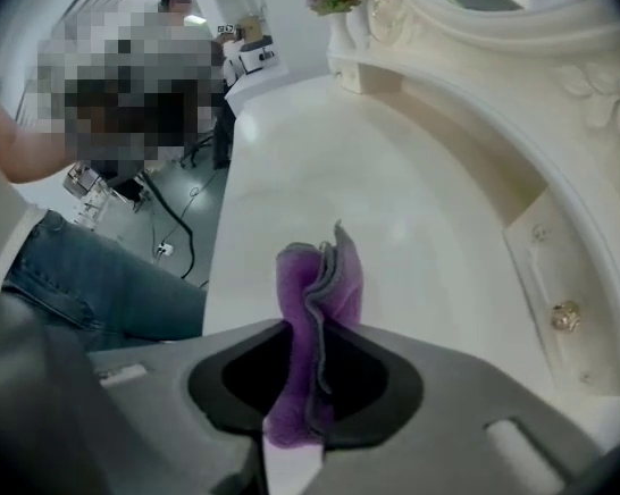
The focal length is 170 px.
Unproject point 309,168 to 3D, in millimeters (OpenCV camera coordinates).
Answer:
(-1, -104, 211)

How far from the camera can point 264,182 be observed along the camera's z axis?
8.63 inches

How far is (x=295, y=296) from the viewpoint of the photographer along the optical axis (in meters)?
0.11

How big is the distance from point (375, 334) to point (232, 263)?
0.15 m

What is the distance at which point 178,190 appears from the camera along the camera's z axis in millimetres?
1788

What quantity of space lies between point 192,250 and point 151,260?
0.63 meters

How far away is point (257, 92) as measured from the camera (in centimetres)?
68.4

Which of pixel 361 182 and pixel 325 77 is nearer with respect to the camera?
pixel 361 182

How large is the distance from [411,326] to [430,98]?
0.40 metres

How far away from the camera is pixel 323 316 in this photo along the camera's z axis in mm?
104

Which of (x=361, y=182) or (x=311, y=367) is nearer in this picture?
(x=311, y=367)

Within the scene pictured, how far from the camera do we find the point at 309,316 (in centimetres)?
10.3

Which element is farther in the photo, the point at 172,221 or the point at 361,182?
the point at 172,221

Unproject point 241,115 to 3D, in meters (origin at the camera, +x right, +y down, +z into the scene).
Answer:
(-0.202, -0.383, 0.396)

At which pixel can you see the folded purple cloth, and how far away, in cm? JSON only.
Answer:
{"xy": [320, 278], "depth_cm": 10.9}

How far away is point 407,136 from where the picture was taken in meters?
0.20

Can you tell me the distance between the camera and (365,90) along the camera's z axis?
0.942 feet

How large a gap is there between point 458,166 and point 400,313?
20.0 centimetres
